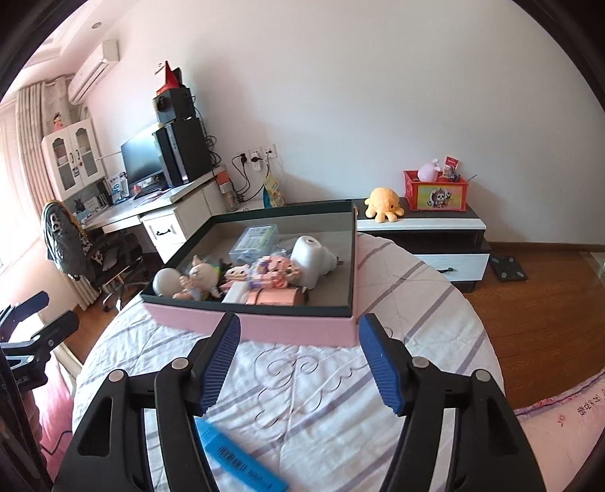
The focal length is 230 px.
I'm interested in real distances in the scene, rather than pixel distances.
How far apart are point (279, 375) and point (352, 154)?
124.3 cm

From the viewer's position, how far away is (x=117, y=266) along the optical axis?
1.407 metres

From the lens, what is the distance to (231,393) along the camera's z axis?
196 millimetres

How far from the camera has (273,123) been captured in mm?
1171

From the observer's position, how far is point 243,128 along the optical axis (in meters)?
1.217

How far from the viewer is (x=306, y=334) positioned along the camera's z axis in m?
0.221

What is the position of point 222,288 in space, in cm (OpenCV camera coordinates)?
(-10.2, 3.9, 30.5)

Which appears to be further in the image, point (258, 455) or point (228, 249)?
point (228, 249)

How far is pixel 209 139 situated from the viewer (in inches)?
50.95

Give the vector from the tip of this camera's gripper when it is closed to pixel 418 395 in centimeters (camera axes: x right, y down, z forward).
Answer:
(3.5, 0.5, -7.4)

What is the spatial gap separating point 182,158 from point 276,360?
1225 mm

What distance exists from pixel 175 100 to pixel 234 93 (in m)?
0.355

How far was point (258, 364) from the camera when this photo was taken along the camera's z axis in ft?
0.728

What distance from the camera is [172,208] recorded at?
3.335ft

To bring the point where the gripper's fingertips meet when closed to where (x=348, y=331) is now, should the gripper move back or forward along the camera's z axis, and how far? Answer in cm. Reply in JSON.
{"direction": "forward", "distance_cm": 7.7}

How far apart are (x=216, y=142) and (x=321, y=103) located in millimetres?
704

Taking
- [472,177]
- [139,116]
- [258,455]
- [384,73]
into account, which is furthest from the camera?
[139,116]

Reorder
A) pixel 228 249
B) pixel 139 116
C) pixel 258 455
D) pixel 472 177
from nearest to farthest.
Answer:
pixel 258 455
pixel 228 249
pixel 472 177
pixel 139 116

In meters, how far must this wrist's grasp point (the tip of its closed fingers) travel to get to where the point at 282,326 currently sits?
0.097

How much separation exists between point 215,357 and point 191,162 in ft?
4.395

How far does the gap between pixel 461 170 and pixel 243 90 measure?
135.7cm

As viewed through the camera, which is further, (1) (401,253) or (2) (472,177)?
(2) (472,177)

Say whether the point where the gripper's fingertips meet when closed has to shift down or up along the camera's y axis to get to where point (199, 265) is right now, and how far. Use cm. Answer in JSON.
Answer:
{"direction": "up", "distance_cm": 2.9}

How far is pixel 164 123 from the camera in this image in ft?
3.230

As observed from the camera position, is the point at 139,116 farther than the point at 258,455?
Yes

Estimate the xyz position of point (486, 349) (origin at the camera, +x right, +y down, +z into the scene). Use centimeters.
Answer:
(19.1, 9.1, 16.5)

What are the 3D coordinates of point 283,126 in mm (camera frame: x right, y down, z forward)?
(-81, -753, 1171)
